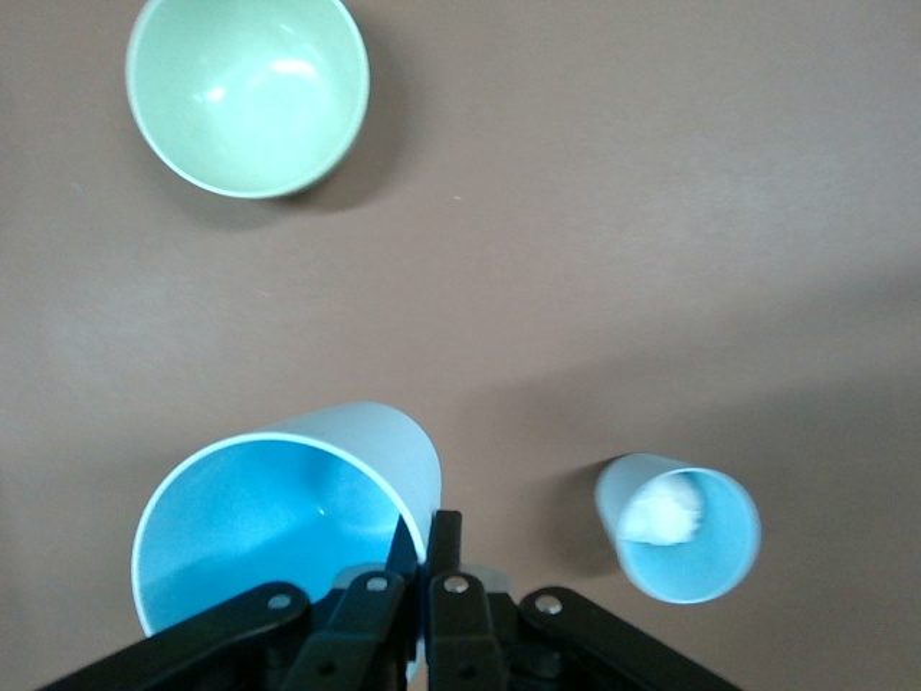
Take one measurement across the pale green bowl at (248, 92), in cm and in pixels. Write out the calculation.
True span ≈ 13.4 cm
Edge pixels: (128, 99), (367, 99)
Span in pixels = 367 - 128 = 239 px
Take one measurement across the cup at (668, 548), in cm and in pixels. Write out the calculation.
True span ≈ 8.6 cm
Edge pixels: (655, 598), (691, 465)
Span in pixels = sqrt((691 - 655)^2 + (598 - 465)^2) = 138 px
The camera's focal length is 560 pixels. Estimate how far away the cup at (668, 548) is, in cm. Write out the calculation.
Depth = focal length * true span / span in pixels = 560 * 8.6 / 138 = 34.9 cm
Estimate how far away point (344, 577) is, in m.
0.132
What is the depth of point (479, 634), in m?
0.095
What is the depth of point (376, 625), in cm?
10.1
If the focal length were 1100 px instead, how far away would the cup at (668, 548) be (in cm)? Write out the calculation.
Depth = focal length * true span / span in pixels = 1100 * 8.6 / 138 = 68.6 cm
